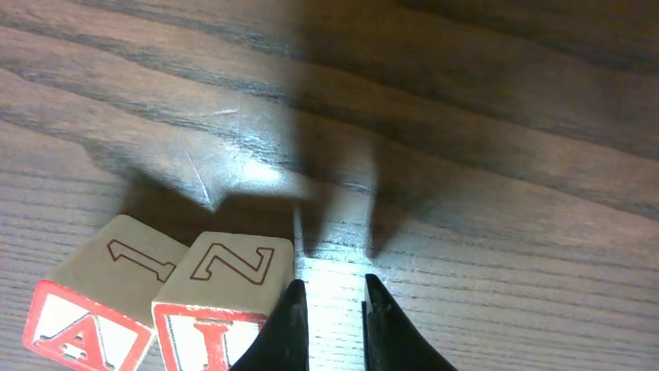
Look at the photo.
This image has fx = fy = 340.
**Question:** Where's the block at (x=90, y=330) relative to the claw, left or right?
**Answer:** Looks like left.

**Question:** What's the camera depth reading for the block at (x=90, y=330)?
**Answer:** Somewhere near 88 millimetres.

